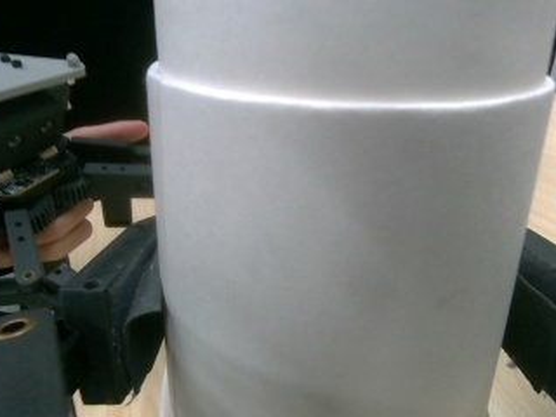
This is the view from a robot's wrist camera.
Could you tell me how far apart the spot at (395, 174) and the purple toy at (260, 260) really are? Can't see any purple toy.
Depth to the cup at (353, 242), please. 0.049 m.
